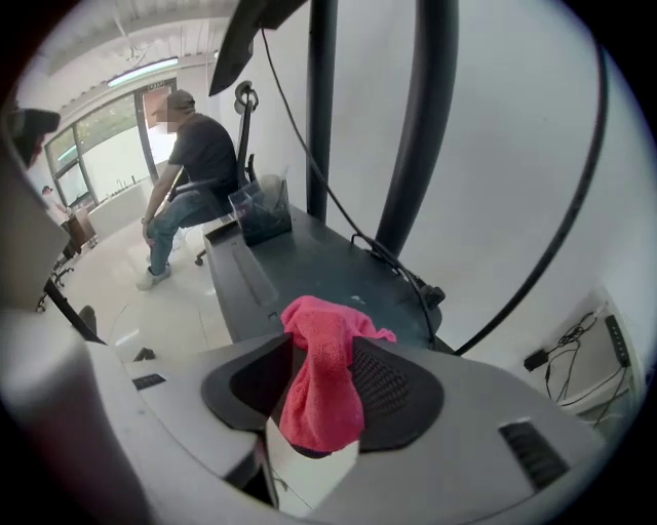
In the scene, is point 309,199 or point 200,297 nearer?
point 309,199

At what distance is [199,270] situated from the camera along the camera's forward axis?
1217 millimetres

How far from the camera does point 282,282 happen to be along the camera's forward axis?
222 mm

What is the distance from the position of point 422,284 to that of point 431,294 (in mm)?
21

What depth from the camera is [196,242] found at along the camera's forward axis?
1.478 meters

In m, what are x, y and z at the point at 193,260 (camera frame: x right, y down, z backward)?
(-1.309, 0.002, -1.289)

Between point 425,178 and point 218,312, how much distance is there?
1.301 metres

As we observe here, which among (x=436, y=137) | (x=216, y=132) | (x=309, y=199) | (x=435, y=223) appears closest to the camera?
(x=436, y=137)

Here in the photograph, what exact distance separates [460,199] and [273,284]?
581 mm

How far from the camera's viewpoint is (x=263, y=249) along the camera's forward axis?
274 mm

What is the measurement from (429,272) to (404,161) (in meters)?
0.554

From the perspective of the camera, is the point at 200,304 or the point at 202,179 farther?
the point at 200,304

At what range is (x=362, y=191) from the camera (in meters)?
0.672

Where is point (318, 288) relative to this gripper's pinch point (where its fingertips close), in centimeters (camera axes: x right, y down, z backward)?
(0.0, -1.4, -10.8)

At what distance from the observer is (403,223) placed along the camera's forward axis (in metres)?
0.208

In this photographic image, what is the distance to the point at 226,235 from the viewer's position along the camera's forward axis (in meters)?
0.309

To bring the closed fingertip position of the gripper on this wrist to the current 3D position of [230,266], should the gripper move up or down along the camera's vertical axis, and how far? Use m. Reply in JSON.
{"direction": "up", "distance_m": 0.044}

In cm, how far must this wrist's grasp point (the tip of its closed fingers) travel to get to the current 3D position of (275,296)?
11.3

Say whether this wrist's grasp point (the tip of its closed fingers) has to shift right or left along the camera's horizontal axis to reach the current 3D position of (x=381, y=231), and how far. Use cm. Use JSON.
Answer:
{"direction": "right", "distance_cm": 10.1}

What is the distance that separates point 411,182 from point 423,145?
48 millimetres

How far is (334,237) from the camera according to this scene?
30.6 centimetres

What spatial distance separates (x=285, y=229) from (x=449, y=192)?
52.0 centimetres

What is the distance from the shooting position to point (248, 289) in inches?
8.26

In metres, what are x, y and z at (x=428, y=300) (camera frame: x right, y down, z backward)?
(0.145, 0.056, -0.187)

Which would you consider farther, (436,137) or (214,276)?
(214,276)

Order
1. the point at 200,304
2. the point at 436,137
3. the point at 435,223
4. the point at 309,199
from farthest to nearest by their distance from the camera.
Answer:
the point at 200,304, the point at 435,223, the point at 309,199, the point at 436,137

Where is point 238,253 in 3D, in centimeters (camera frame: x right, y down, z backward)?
(-15.7, -1.3, -26.5)
